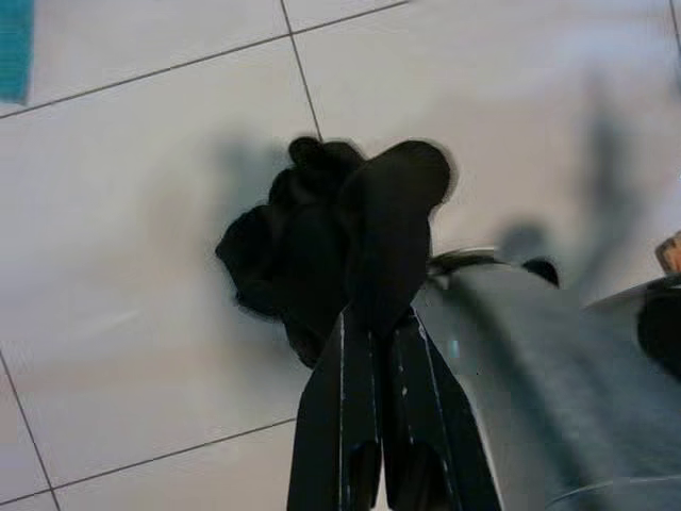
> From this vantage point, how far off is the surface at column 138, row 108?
0.61 metres
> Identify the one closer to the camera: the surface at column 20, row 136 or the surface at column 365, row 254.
The surface at column 365, row 254
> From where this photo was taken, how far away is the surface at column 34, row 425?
0.66 metres
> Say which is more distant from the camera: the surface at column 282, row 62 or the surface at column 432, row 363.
The surface at column 282, row 62
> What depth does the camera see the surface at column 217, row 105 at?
0.62 metres
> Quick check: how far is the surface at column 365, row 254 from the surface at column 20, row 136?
0.71 metres
